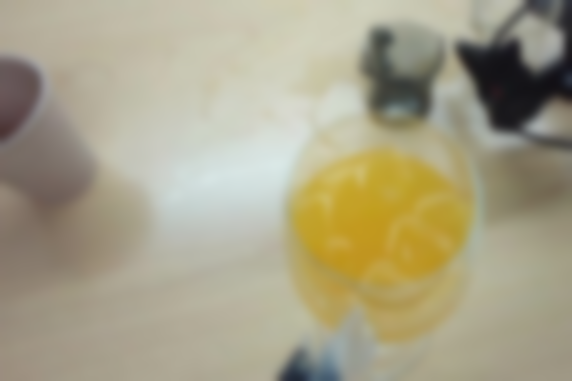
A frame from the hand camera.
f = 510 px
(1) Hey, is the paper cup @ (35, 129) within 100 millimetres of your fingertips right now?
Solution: nope
